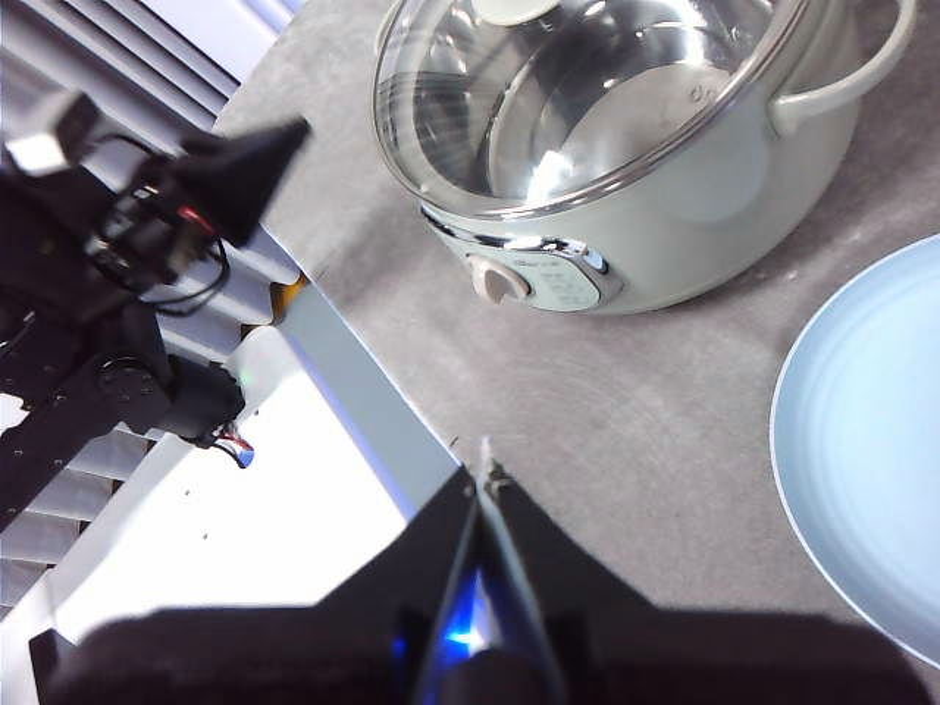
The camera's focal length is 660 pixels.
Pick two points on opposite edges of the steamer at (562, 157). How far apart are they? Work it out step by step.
Actual size ≈ 23.6 cm
Endpoints: (384, 157), (843, 157)
Apparent size = 843 − 384 = 459 px
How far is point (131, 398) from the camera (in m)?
0.436
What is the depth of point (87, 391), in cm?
41.7
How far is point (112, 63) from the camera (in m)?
1.182
